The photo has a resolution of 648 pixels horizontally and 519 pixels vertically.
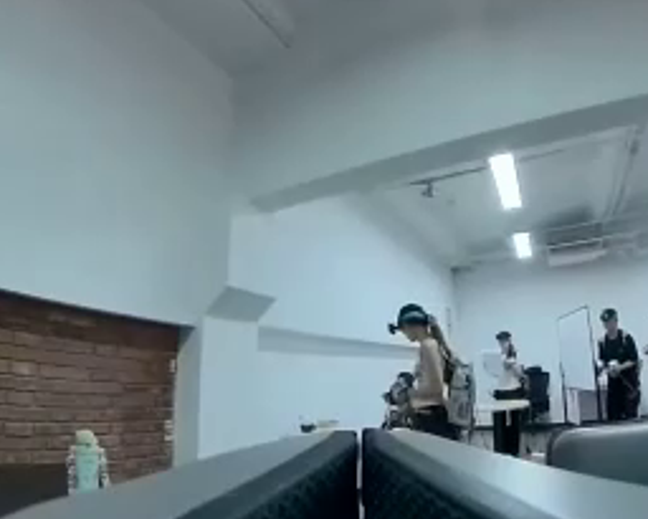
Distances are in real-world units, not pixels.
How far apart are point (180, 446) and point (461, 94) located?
2.31 meters

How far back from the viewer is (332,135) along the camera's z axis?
79.21 inches

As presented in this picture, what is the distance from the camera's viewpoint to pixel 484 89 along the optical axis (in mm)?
1582

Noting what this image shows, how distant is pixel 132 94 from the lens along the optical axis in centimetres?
188.1

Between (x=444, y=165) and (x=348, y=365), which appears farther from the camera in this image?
(x=348, y=365)

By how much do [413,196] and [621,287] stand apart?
3765 mm

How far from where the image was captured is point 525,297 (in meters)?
5.66

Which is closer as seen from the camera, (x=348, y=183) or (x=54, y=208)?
(x=54, y=208)

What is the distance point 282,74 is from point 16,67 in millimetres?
1553

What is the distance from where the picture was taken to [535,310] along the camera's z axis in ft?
18.16

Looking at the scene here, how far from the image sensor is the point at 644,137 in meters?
3.16

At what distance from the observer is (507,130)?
1.52m

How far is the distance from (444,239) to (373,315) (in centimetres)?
220.9

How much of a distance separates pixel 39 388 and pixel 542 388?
6247 mm

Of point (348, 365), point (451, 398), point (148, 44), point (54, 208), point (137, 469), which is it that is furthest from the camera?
point (348, 365)

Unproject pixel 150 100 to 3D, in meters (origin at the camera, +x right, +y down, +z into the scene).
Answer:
(-0.990, -0.891, 1.988)

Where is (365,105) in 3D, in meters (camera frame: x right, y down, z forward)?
(0.216, -0.824, 1.939)

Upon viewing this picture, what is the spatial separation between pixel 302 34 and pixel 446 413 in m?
2.74

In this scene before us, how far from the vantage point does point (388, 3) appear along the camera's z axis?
6.691ft

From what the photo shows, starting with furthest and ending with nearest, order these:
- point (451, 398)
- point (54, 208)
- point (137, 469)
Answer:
point (451, 398) → point (137, 469) → point (54, 208)

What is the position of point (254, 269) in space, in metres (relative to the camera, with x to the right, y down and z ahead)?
(-0.409, 0.060, 2.238)

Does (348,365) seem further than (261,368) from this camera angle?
Yes

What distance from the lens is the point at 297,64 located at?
7.648 feet
